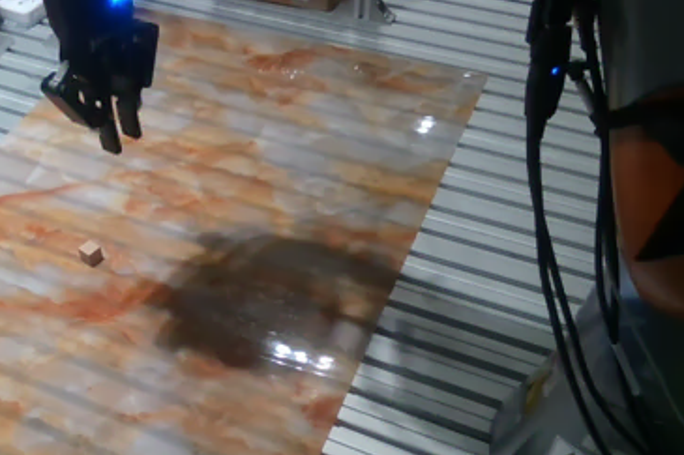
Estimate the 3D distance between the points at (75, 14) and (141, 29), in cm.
10.1
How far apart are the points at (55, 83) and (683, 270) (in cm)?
50.8
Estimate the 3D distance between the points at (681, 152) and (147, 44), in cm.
48.7
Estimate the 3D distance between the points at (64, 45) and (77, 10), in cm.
4.0
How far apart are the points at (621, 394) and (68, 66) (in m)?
0.525
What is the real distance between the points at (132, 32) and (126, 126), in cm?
9.7
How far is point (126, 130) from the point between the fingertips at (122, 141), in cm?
1.5
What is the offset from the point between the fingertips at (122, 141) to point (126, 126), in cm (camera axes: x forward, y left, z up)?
0.3, -0.3, 1.5
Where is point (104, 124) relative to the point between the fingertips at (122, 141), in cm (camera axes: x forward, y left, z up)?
-4.1, 1.2, 0.7
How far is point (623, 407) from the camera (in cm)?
66.6
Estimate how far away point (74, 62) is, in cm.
73.7
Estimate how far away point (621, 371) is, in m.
0.665
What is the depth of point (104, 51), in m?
0.757
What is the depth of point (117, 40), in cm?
76.5
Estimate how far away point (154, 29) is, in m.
0.797
